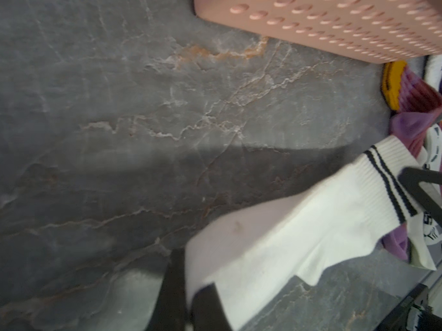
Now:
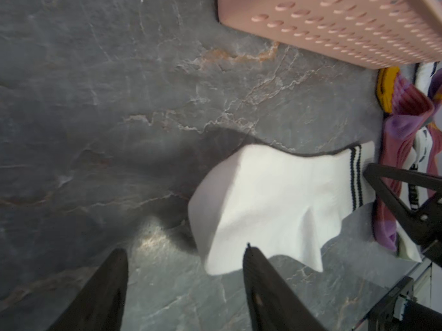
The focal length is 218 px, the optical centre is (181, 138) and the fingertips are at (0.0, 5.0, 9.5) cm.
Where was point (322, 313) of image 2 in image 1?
out of view
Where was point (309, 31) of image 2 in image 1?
[298, 23]
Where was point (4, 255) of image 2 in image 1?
out of view
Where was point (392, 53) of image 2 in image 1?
[397, 45]
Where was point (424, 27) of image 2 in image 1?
[430, 14]
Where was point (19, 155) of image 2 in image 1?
out of view
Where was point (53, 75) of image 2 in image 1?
out of view
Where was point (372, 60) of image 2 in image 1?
[375, 54]
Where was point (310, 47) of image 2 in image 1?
[305, 41]
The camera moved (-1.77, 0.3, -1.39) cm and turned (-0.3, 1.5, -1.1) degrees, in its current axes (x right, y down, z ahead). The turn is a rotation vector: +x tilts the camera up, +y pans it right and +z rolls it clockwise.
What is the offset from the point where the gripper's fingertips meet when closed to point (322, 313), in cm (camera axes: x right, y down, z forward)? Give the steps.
In image 1: out of view, so can't triangulate
Depth by eye ≈ 22.2 cm
Right of the camera ≈ 14.4 cm
Down from the camera ≈ 16.8 cm
From the fingertips = (right, down, depth) - fingertips = (14.4, 16.8, 22.2) - (0.0, 5.0, 9.5) = (14.4, 11.8, 12.7) cm
Between the fingers? no
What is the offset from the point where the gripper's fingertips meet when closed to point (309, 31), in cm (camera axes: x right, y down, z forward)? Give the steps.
In image 1: (298, 23)
Lens distortion: small
Without the rotation = (298, 23) rotated by (0.3, -1.5, 1.1) degrees = (293, 25)
Shift in x = 293 - 309 = -16 px
Pixels from centre = 293 - 181 = 112 px
Depth = (focal length · move right - pixels from centre · move ahead) / shift = (218 · (-1.77) - 112 · (-1.39)) / (-16) = (-385.86 - (-155.68)) / (-16) = -230.18 / (-16) = 14.4 cm
Right of the camera ≈ 8.4 cm
Down from the camera ≈ -6.6 cm
From the fingertips = (right, down, depth) - fingertips = (8.4, -6.6, 14.4) - (0.0, 5.0, 9.5) = (8.4, -11.6, 4.9) cm
Between the fingers? no
